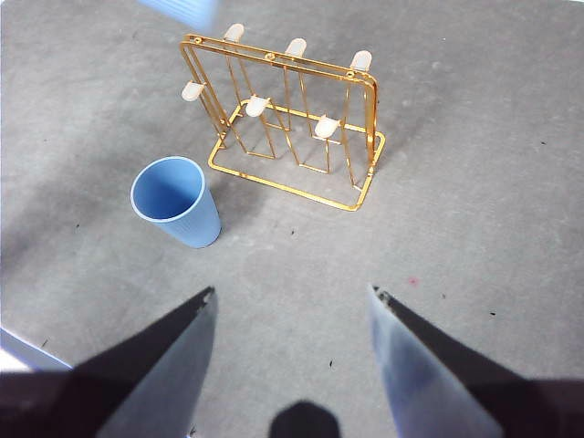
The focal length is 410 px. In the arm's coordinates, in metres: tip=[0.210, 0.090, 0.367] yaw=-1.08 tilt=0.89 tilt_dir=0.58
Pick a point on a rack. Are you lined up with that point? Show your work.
Rack: pixel (283, 187)
Spot straight below the gripper: (330, 414)
Error right in the picture: about -0.056 m
Error up in the picture: about 0.276 m
Picture right, in the arm's axes = (cos(yaw), sin(yaw)) = (cos(-1.08), sin(-1.08)) = (0.471, -0.882)
Picture up, in the arm's axes = (-sin(yaw), cos(yaw)) = (0.882, 0.471)
Move = error right * picture right + error up * picture up = -0.056 * (0.471, -0.882) + 0.276 * (0.882, 0.471) = (0.217, 0.179) m
New position = tip + move = (0.210, 0.090) + (0.217, 0.179) = (0.427, 0.269) m
Distance to move = sqrt(0.217^2 + 0.179^2) = 0.281 m
Lined up (within 0.02 m)? 0.281 >= 0.02, so no
